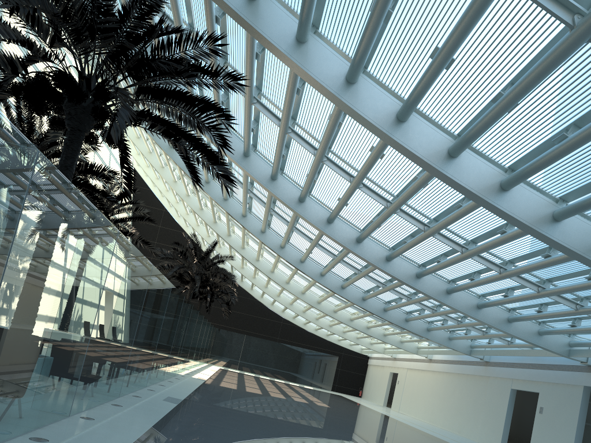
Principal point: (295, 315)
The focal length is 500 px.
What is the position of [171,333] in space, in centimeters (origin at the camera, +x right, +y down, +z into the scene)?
(-359, 52, 1459)

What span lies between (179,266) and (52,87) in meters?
18.1

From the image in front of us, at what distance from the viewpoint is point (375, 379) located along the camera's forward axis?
36.0 metres

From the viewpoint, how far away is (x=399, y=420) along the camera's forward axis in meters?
22.8

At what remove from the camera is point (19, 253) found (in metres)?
4.33

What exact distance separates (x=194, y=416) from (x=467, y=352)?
13627 millimetres

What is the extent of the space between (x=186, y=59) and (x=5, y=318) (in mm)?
4853

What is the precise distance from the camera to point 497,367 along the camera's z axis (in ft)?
63.9

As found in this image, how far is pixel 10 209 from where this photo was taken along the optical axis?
4.01m

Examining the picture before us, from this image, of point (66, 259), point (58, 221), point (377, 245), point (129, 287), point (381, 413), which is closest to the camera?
point (58, 221)

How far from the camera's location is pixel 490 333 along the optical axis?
1678 cm

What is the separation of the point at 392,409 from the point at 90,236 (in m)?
26.8

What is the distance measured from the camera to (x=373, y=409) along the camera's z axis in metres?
27.1

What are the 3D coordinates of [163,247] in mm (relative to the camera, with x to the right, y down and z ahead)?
(-9883, -5092, 37707)

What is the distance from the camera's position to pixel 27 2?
5.69 m

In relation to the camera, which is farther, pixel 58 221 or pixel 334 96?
pixel 334 96

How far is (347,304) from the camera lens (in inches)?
893

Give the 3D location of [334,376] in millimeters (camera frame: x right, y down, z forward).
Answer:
(2974, 4725, 38408)

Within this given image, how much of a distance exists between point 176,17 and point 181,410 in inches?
305

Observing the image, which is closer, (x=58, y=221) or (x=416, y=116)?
(x=58, y=221)

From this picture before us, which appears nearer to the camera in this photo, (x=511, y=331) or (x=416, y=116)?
(x=416, y=116)

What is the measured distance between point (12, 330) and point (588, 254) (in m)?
7.89

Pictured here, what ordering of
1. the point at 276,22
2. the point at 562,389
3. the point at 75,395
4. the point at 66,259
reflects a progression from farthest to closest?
the point at 562,389, the point at 276,22, the point at 75,395, the point at 66,259
